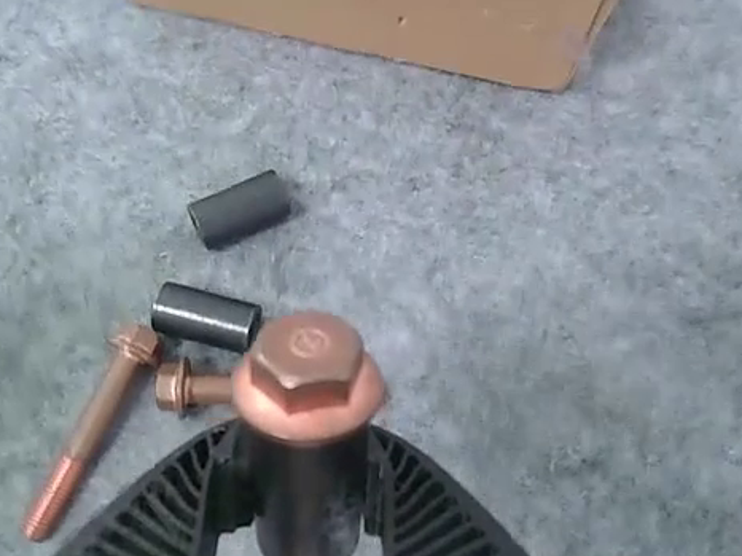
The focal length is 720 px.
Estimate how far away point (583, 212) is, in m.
0.27
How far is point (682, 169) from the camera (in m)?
0.28
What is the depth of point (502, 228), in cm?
27.1
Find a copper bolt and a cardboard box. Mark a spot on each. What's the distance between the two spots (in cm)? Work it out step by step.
Copper bolt: pixel (136, 343), depth ≈ 23.7 cm
Cardboard box: pixel (508, 8), depth ≈ 25.5 cm
Gap across the image ≈ 17.3 cm
Depth gap = 25.5 - 23.7 = 1.8 cm
Distance = sqrt(gap across the image^2 + depth gap^2) = sqrt(17.3^2 + 1.8^2) = 17.4 cm
